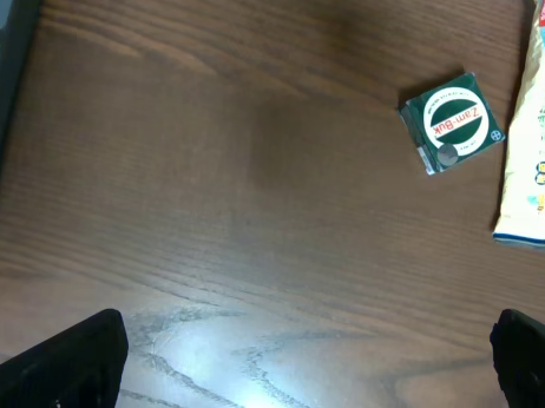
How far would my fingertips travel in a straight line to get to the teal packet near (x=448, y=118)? approx. 25.7 centimeters
